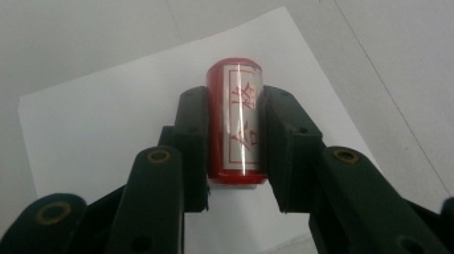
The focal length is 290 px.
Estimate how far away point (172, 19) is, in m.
0.16
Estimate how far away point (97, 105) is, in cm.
14.1
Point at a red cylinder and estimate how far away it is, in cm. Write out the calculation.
Location: (234, 86)
Edges: (235, 58), (237, 184)
Apparent span = sqrt((237 - 235)**2 + (184 - 58)**2) = 126 px
True span ~ 4.1 cm
Distance from the camera = focal length * true span / apparent span = 290 * 4.1 / 126 = 9.4 cm
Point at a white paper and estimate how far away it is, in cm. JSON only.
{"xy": [93, 119], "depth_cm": 13.9}
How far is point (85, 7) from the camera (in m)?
0.16
